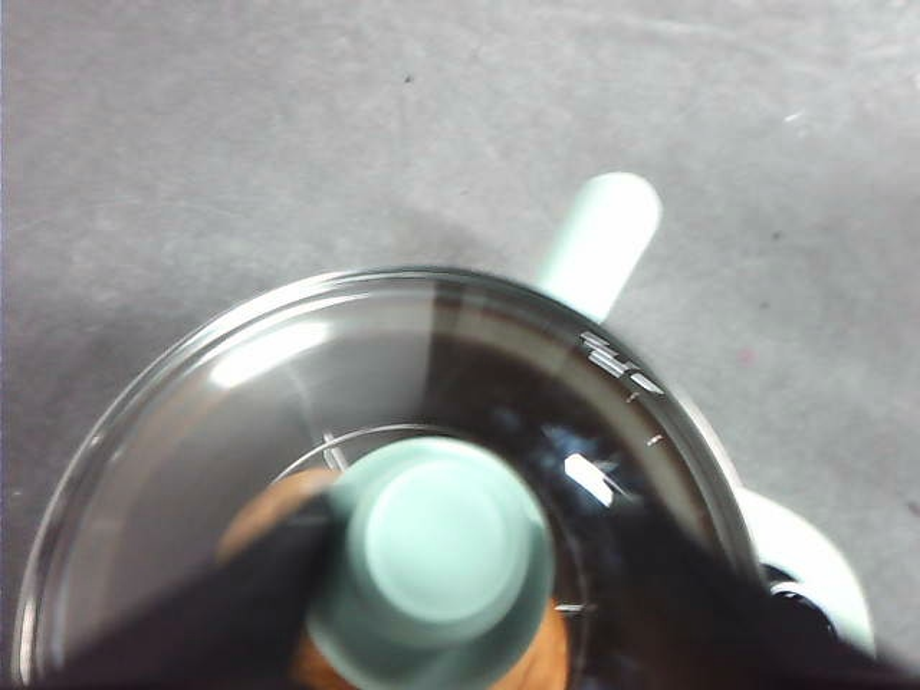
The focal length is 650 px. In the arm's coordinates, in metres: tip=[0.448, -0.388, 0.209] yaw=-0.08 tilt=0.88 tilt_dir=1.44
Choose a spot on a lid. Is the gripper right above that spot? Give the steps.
Lid: at (334, 367)
Spot straight below the gripper: (476, 502)
Offset right in the image ≈ -0.035 m
Offset up in the image ≈ 0.047 m
Image right, in the arm's axes = (cos(yaw), sin(yaw)) = (cos(-0.08), sin(-0.08)) = (0.997, -0.080)
Image up, in the arm's axes = (-sin(yaw), cos(yaw)) = (0.080, 0.997)
Move = offset right · image right + offset up · image up = -0.035 · (0.997, -0.080) + 0.047 · (0.080, 0.997) = (-0.031, 0.050) m
Target = tip + move = (0.448, -0.388) + (-0.031, 0.050) = (0.417, -0.338) m
Distance to move = √((-0.031)² + 0.050²) = 0.059 m
Lined up (within 0.02 m)? 0.059 ≥ 0.02, so no
